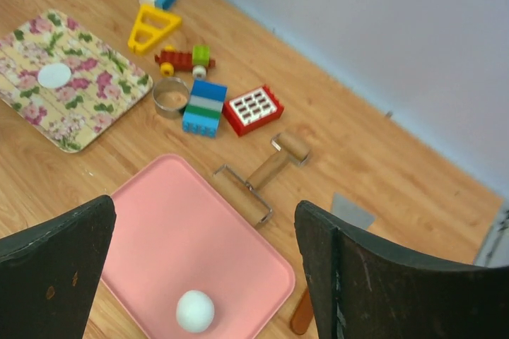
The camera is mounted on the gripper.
In the image, the sideways direction toward the wooden handle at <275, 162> for the gripper is right.
Taking the wooden roller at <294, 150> as reference, the pink tray at <186, 245> appears on the left side in the photo.
For the wooden handle versus the pink tray at <186, 245> in the camera frame, the vertical direction is up.
The wooden roller is the target; the vertical direction the pink tray at <186, 245> needs to travel in the image is up.
